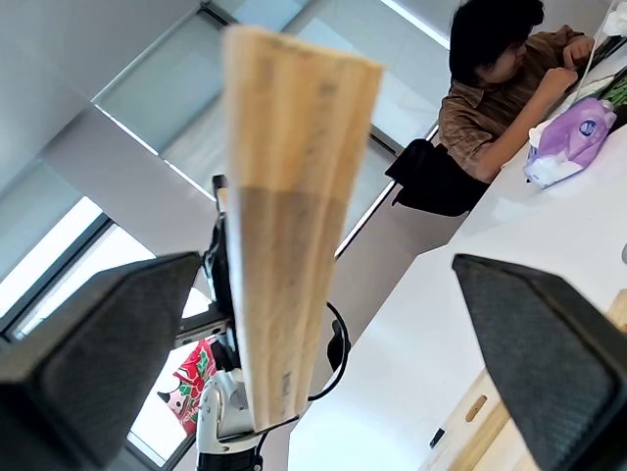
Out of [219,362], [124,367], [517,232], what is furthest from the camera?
[517,232]

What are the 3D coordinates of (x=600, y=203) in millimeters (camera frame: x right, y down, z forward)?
(369, -61, 386)

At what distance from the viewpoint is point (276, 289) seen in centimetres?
9.9

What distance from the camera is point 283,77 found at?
0.065m

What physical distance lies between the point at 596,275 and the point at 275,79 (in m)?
0.393

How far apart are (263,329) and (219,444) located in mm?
278

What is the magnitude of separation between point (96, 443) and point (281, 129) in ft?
0.255

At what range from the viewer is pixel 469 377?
0.374 m

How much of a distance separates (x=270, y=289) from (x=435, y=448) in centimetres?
31.9

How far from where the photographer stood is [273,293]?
0.100 metres

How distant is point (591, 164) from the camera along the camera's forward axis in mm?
471

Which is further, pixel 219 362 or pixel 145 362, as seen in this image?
pixel 219 362

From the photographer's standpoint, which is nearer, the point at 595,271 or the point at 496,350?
the point at 496,350

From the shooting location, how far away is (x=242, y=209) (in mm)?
83

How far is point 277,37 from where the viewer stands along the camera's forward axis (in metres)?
0.062

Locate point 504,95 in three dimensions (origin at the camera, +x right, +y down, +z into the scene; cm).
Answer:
(61.5, -50.9, 98.1)

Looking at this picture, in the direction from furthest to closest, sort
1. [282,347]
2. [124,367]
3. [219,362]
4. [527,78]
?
[527,78] > [219,362] > [282,347] > [124,367]

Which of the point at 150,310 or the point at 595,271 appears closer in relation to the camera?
the point at 150,310

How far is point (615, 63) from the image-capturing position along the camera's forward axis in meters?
0.651

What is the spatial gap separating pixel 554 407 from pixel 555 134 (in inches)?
24.32

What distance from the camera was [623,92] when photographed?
1.737 ft

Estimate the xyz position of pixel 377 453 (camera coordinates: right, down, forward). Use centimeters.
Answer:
(8.8, 29.7, 43.5)

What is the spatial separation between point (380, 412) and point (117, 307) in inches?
21.33
